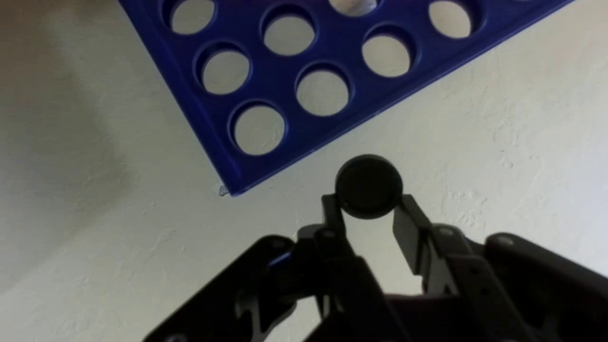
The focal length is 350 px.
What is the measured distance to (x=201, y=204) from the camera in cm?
30.8

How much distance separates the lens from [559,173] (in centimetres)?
33.3

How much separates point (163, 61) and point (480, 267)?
0.153 meters

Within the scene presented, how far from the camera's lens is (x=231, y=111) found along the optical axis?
0.160 m

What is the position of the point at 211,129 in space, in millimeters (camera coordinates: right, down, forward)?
(-44, -19, 159)

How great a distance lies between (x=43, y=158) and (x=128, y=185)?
0.247 feet

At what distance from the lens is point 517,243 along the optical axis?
0.118m

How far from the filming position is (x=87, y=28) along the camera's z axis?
31.6 centimetres

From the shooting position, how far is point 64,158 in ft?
0.998

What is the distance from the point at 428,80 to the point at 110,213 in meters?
0.278

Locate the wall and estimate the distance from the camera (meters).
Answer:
(66,171), 0.303 meters

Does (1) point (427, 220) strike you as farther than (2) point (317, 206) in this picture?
No

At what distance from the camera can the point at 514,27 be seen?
0.160m

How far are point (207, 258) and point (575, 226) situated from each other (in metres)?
0.341

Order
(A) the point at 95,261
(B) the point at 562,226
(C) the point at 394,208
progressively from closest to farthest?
(C) the point at 394,208 < (A) the point at 95,261 < (B) the point at 562,226

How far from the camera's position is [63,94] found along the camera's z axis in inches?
12.17

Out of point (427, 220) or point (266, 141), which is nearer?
point (427, 220)

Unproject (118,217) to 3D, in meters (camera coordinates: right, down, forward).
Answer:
(-0.163, 0.039, 0.302)
